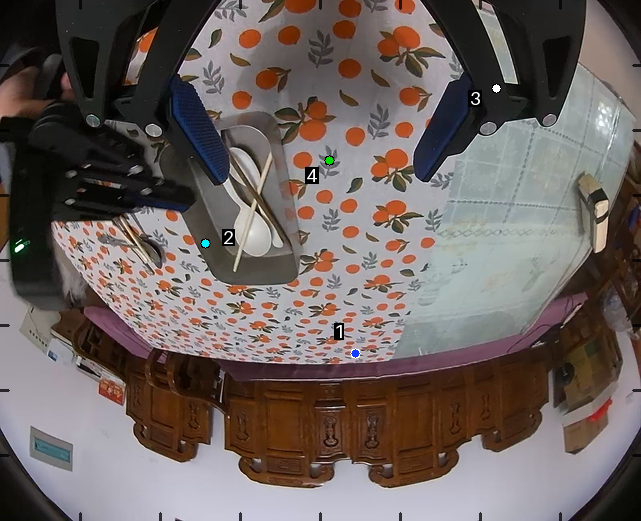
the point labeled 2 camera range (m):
0.297
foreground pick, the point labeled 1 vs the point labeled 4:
point labeled 4
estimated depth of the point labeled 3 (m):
0.048
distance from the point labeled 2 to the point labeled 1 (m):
0.496
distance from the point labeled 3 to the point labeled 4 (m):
0.220
